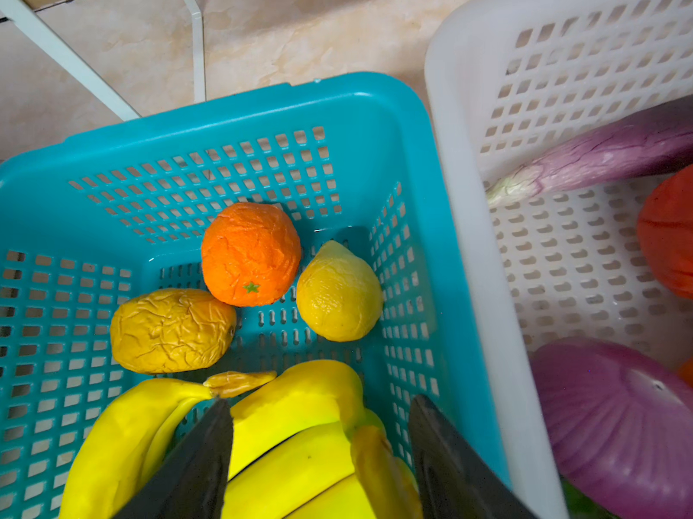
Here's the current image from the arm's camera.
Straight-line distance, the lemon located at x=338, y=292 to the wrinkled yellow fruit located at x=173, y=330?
4.3 inches.
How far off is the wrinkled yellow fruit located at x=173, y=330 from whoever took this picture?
7.0 inches.
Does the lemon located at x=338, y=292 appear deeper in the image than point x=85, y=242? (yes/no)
No.
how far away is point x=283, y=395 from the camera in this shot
6.6 inches.
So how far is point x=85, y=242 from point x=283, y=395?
7.0 inches.
